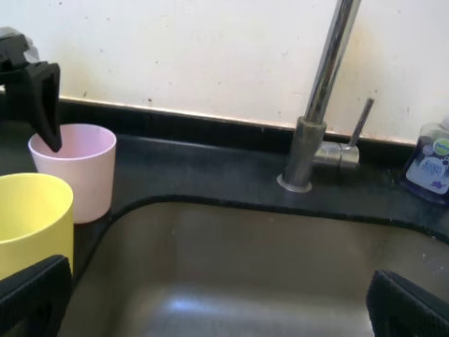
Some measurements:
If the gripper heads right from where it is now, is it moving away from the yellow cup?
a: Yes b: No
a
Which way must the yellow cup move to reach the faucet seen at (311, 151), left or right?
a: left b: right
b
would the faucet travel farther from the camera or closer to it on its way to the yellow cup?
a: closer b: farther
a
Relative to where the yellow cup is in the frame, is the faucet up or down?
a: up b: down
a
